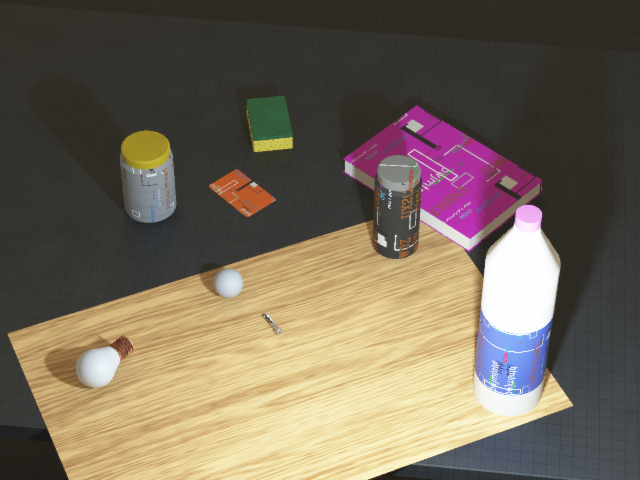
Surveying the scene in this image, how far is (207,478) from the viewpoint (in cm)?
212.2

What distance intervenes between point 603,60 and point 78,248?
2.846ft

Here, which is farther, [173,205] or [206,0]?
[206,0]

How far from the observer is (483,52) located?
2.70m

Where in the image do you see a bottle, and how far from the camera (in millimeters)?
(516, 317), 2062 millimeters

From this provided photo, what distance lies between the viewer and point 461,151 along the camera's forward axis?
2.50 meters

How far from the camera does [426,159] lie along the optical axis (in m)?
2.49

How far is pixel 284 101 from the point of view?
2.57 metres

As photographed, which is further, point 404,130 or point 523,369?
point 404,130

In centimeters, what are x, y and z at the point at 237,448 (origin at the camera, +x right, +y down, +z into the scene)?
(-10.2, 25.7, 215.4)

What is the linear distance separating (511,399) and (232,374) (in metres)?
0.36

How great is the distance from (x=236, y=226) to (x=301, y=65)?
361mm

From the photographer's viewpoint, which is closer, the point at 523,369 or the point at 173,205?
the point at 523,369

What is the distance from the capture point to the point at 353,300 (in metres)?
2.33

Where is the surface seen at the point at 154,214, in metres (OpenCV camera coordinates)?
(-0.228, -0.035, 2.415)

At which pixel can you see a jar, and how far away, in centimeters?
(397,207), 230.6 centimeters

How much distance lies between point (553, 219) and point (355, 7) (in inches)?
60.37

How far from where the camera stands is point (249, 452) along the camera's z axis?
215.0 centimetres

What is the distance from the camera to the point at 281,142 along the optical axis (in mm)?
2528
